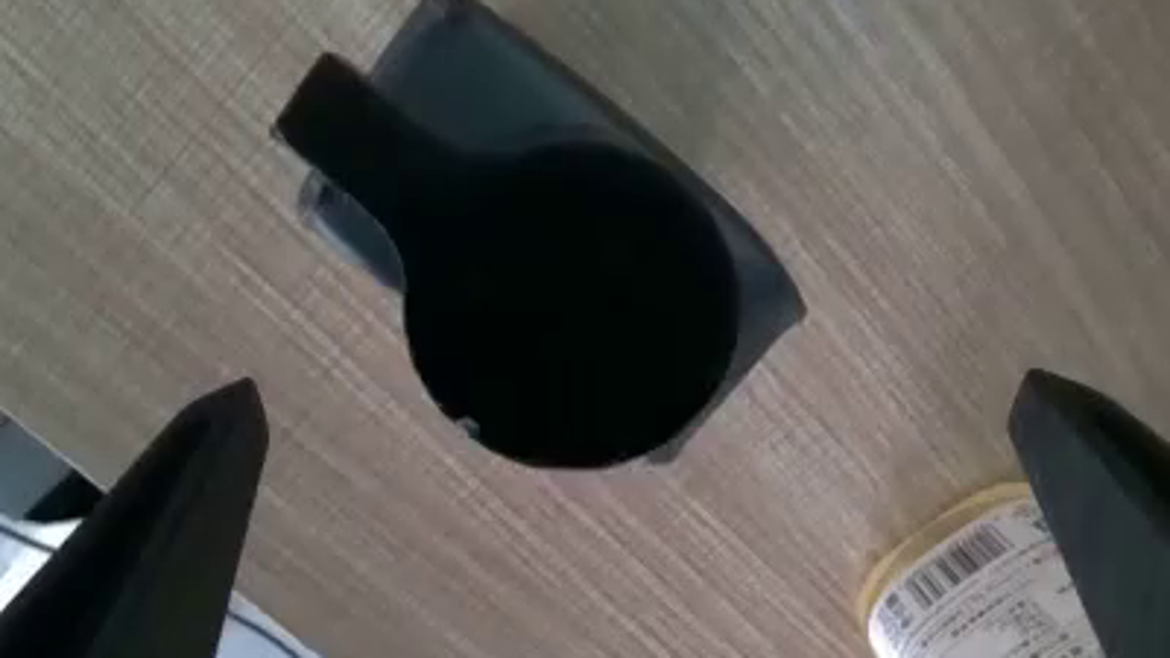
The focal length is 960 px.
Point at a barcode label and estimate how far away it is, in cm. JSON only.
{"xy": [981, 545], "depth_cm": 23.7}
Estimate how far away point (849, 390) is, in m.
0.237
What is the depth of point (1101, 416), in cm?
10.8
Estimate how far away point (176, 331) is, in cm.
22.3
